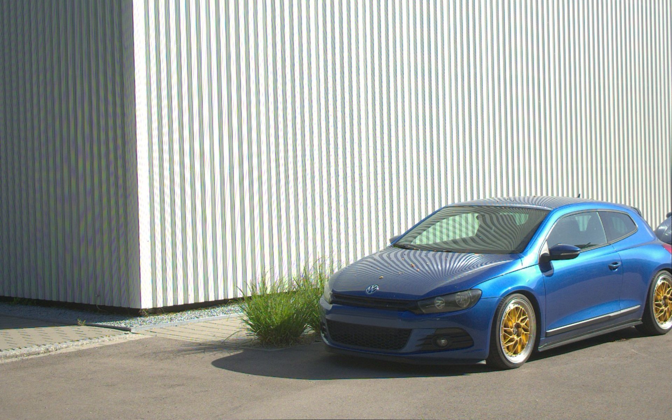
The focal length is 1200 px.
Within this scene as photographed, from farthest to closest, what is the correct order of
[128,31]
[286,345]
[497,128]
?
[497,128] > [128,31] > [286,345]

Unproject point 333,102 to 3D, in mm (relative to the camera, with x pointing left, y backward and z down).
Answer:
(9, -15124, -1300)

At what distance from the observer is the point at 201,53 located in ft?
44.3

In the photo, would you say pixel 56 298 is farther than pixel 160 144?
Yes

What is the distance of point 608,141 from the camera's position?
65.0 ft

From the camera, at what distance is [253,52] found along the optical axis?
557 inches

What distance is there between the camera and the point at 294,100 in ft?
48.0

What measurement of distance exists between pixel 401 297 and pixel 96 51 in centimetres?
566

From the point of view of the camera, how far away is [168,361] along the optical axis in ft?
34.7

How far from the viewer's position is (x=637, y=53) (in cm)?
2051

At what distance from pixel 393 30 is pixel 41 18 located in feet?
15.1

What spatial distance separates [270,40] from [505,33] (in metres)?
4.77

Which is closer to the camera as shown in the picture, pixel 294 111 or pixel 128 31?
pixel 128 31

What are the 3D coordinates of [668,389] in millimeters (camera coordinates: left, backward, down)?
(-2548, -9136, 1392)

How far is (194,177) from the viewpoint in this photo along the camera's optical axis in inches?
530

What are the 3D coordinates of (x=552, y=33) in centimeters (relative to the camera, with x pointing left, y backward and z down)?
(-339, -1863, -265)

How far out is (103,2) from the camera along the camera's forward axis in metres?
13.4

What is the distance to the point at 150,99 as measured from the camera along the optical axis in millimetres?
13032

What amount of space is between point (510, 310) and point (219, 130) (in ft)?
17.3

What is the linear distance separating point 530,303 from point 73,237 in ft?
20.7

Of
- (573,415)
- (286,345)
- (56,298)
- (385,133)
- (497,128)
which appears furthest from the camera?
(497,128)

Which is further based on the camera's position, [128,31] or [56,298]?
[56,298]

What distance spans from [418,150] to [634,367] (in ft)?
22.0
